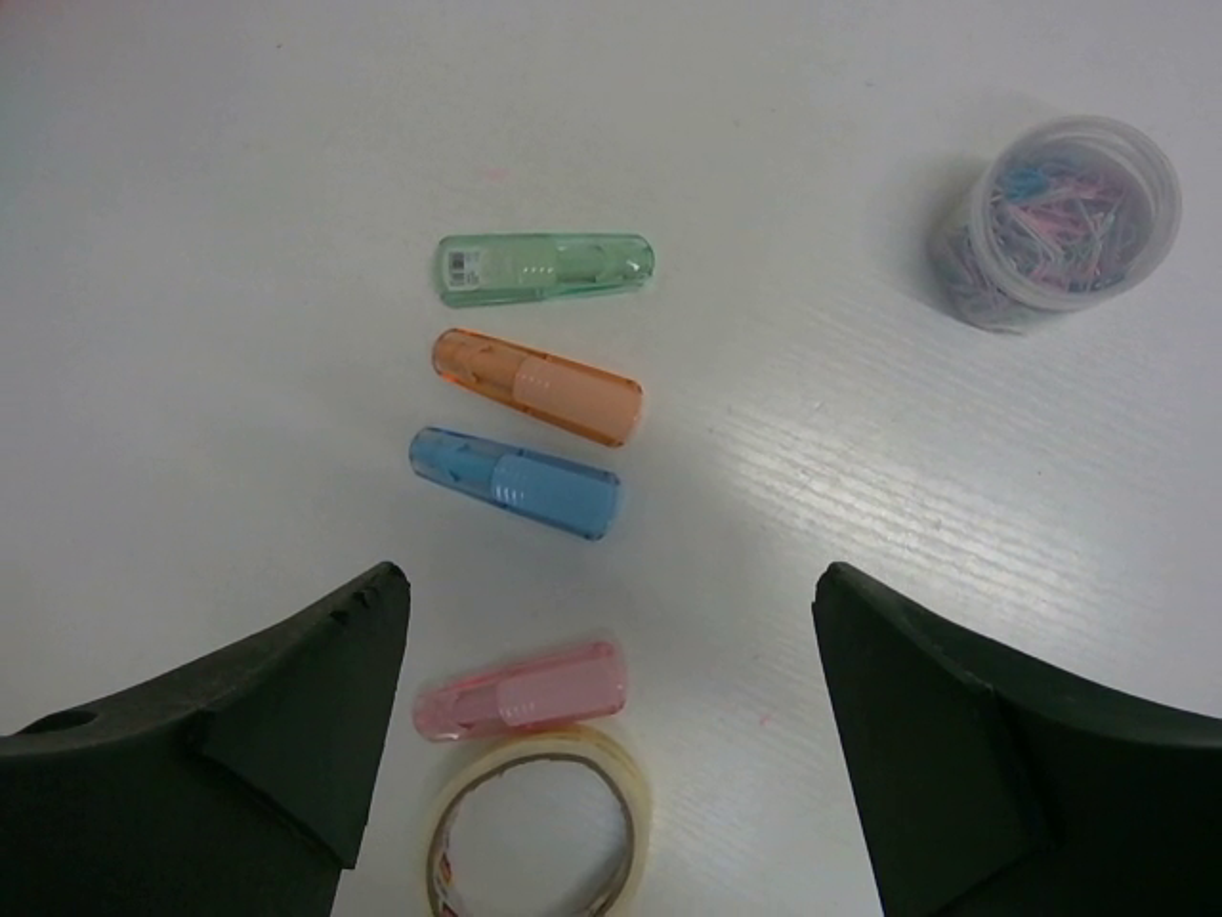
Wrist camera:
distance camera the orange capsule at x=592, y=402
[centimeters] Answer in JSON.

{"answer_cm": 28.2}

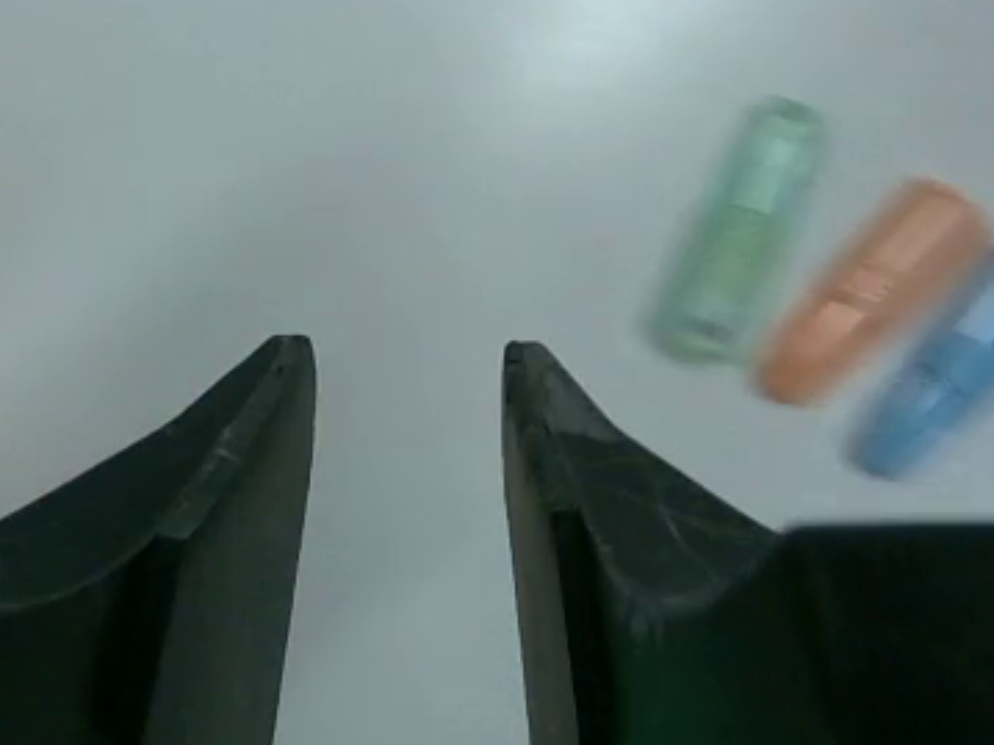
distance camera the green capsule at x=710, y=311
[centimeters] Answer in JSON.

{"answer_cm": 34.6}

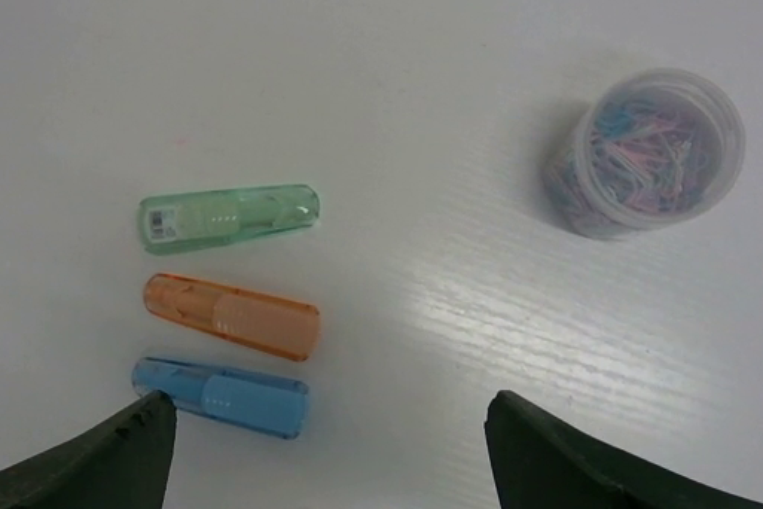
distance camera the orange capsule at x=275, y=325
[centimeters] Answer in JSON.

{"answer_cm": 26.6}

